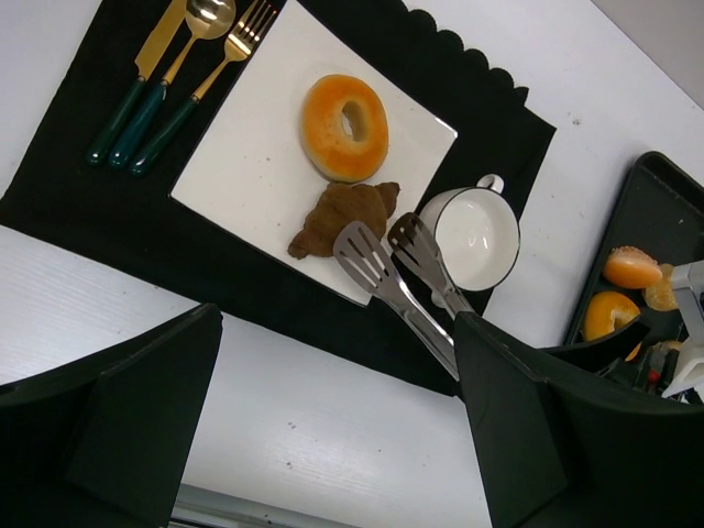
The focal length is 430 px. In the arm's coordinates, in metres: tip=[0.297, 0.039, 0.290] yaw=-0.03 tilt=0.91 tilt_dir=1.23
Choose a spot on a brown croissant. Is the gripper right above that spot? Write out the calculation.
Brown croissant: pixel (343, 204)
Going straight down, the gripper lands at: (239, 277)
Gap right in the image: about 0.087 m
Gap up in the image: about 0.068 m
Image right, in the arm's axes = (cos(yaw), sin(yaw)) = (cos(-0.03), sin(-0.03)) = (1.000, -0.030)
Image up, in the arm's axes = (-sin(yaw), cos(yaw)) = (0.030, 1.000)
Move = gap right * image right + gap up * image up = 0.087 * (1.000, -0.030) + 0.068 * (0.030, 1.000) = (0.089, 0.065) m
Goal = tip + move = (0.297, 0.039) + (0.089, 0.065) = (0.386, 0.104) m
Distance to move = sqrt(0.089^2 + 0.065^2) = 0.110 m
Lined up (within 0.02 m)? 0.110 >= 0.02, so no
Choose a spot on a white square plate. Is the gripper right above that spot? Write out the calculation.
White square plate: pixel (250, 180)
Going straight down, the gripper lands at: (239, 277)
Gap right in the image: about 0.008 m
Gap up in the image: about 0.088 m
Image right, in the arm's axes = (cos(yaw), sin(yaw)) = (cos(-0.03), sin(-0.03)) = (1.000, -0.030)
Image up, in the arm's axes = (-sin(yaw), cos(yaw)) = (0.030, 1.000)
Move = gap right * image right + gap up * image up = 0.008 * (1.000, -0.030) + 0.088 * (0.030, 1.000) = (0.011, 0.088) m
Goal = tip + move = (0.297, 0.039) + (0.011, 0.088) = (0.308, 0.127) m
Distance to move = sqrt(0.011^2 + 0.088^2) = 0.089 m
Lined up (within 0.02 m)? 0.089 >= 0.02, so no
